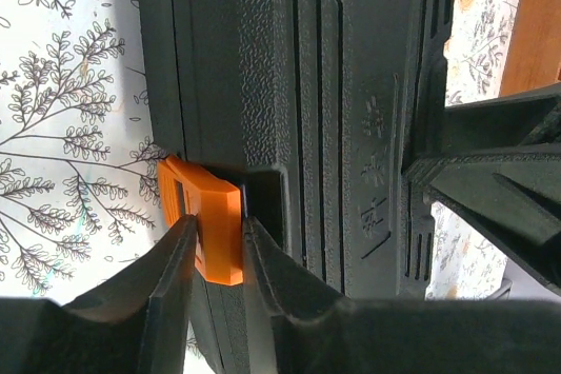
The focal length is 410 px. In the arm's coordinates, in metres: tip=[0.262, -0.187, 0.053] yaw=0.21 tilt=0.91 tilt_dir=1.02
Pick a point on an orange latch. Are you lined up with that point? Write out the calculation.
Orange latch: pixel (189, 190)
Spot straight below the gripper: (163, 199)
Error right in the image ~ -0.008 m (measured parallel to the ground, though from here the point appears right of the landing spot)
Error up in the image ~ 0.013 m
Image right, in the arm's axes = (cos(yaw), sin(yaw)) = (cos(0.21), sin(0.21)) = (0.978, 0.208)
Image up, in the arm's axes = (-sin(yaw), cos(yaw)) = (-0.208, 0.978)
Move = error right * image right + error up * image up = -0.008 * (0.978, 0.208) + 0.013 * (-0.208, 0.978) = (-0.011, 0.011) m
New position = tip + move = (0.262, -0.187) + (-0.011, 0.011) = (0.251, -0.176) m
Length of the move = sqrt((-0.011)**2 + 0.011**2) = 0.016 m
Lined up (within 0.02 m)? 0.016 < 0.02, so yes
